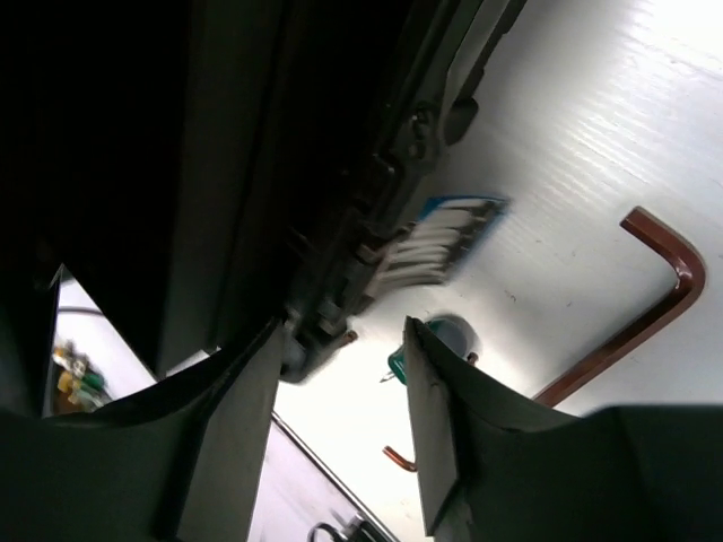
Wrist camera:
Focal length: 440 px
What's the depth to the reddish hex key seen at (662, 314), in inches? approximately 8.0in
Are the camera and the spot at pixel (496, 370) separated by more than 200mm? yes
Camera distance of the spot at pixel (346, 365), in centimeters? approximately 37.3cm
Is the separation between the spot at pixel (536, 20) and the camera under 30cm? yes
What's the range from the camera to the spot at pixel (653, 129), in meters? approximately 0.183m
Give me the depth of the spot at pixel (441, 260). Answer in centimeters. approximately 23.5cm
